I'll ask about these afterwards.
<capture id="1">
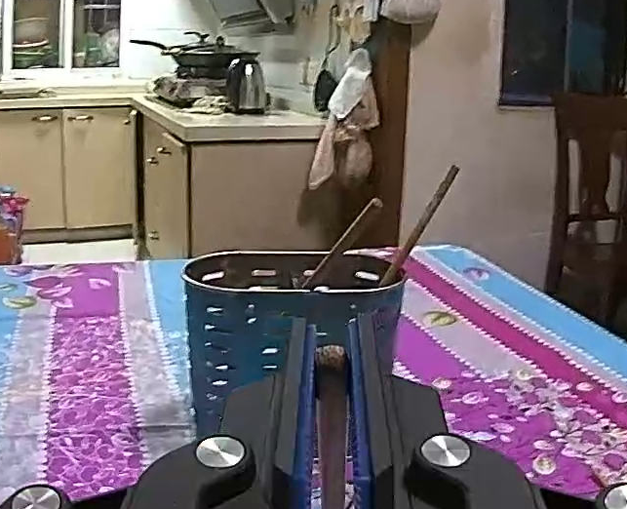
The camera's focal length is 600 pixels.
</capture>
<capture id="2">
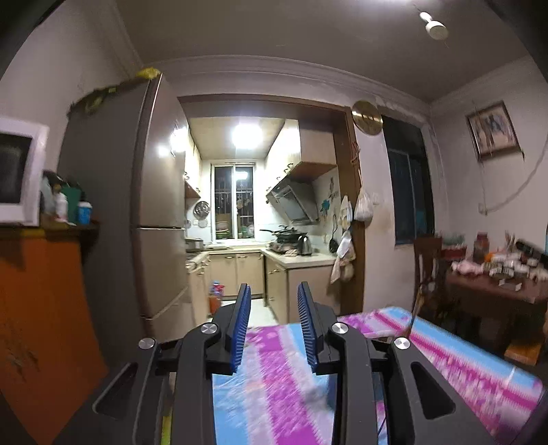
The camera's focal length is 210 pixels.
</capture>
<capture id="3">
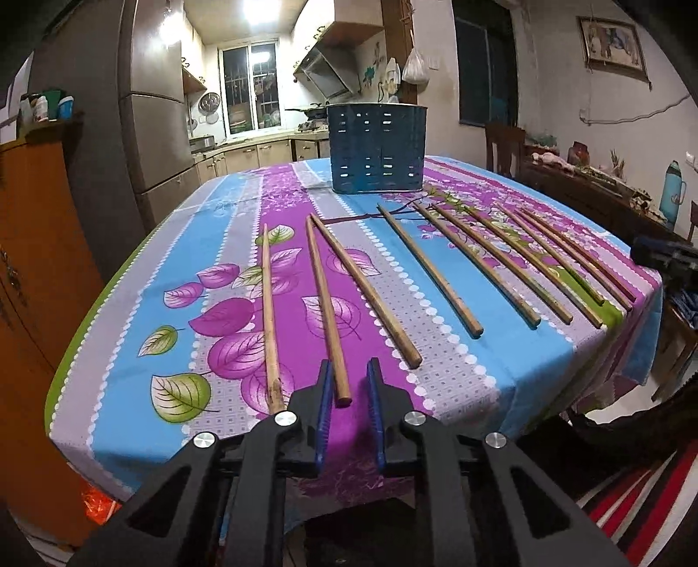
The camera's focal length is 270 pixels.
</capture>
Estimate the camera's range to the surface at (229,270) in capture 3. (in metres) around 0.22 m
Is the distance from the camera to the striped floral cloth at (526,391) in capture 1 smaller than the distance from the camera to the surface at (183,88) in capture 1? yes
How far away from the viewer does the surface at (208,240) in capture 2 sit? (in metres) around 3.45 m
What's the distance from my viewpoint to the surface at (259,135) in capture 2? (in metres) around 2.62 m
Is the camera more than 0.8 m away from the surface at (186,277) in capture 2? yes
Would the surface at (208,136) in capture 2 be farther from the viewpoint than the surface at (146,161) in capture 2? yes
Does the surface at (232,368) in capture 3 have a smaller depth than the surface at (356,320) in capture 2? yes
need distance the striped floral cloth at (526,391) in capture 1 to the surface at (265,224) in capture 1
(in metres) around 1.49 m
